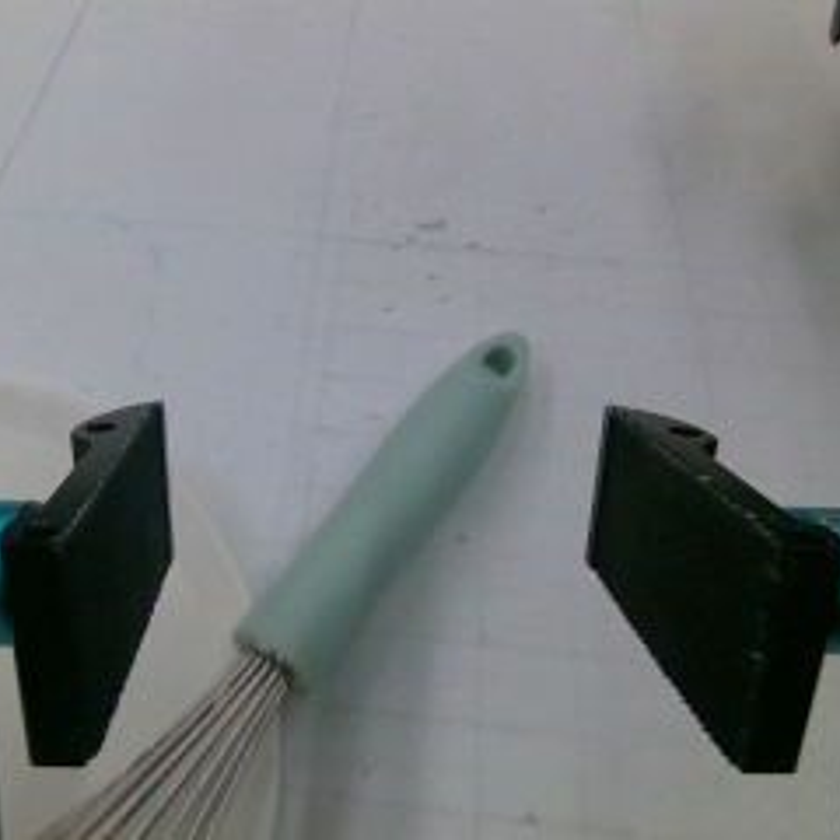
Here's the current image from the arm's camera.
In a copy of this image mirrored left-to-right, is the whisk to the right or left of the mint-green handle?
Right.

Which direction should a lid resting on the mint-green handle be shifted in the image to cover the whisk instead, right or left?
Left.

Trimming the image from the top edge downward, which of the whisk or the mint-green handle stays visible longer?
The whisk.

